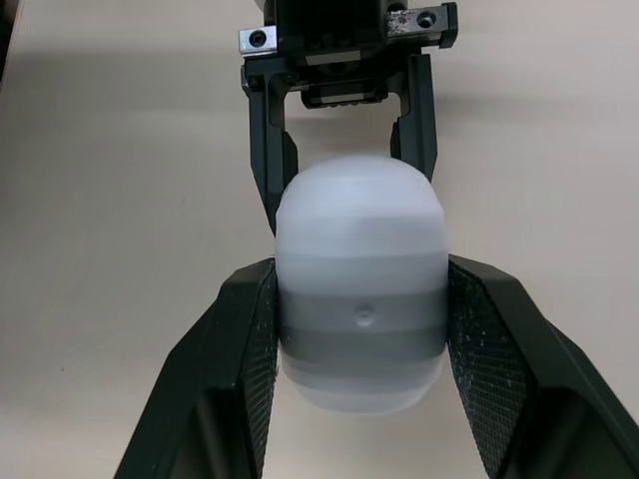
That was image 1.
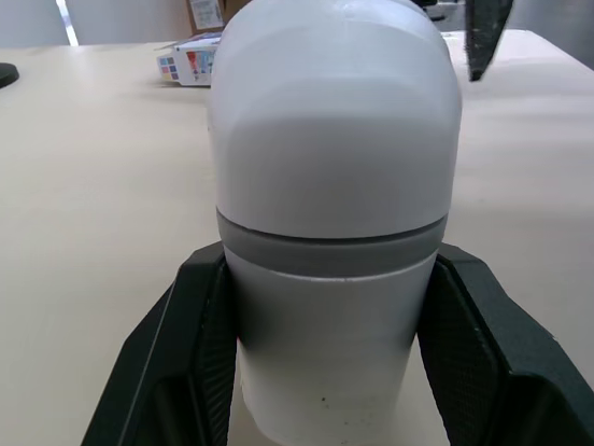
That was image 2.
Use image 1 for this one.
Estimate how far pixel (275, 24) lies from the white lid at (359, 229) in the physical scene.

9.1 cm.

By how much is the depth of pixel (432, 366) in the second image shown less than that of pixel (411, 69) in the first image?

5.0 cm.

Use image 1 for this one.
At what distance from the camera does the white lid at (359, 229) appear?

8.0 cm.

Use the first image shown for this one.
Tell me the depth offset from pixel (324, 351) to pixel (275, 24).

4.7 cm.

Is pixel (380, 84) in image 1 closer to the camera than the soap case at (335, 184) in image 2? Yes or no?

No.

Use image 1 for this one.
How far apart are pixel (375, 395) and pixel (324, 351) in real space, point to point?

1.5 cm.

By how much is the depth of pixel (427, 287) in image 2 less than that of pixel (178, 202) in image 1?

11.9 cm.

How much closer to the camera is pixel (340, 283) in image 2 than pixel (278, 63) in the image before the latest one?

6.8 cm.

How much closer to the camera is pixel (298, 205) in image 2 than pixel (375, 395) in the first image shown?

2.2 cm.

